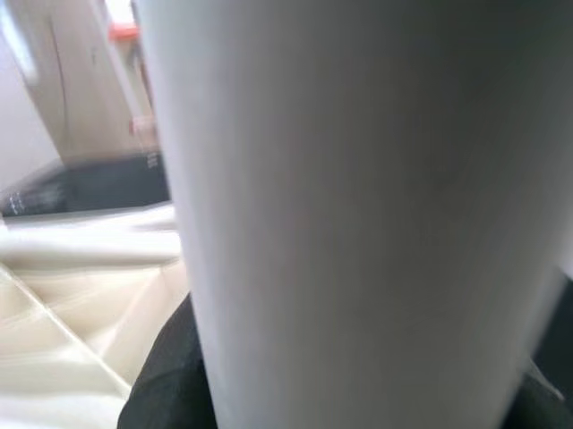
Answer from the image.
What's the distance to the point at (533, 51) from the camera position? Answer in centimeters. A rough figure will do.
4 centimetres or so.
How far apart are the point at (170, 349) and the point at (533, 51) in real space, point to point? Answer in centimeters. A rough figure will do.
It comes to 7 centimetres.
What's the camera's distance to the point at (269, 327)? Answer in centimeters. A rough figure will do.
It's about 5 centimetres away.
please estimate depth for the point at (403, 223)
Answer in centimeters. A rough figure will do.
Maybe 4 centimetres.
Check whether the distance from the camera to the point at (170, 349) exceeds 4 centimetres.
Yep
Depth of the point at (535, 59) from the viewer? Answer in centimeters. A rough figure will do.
Looks like 4 centimetres.
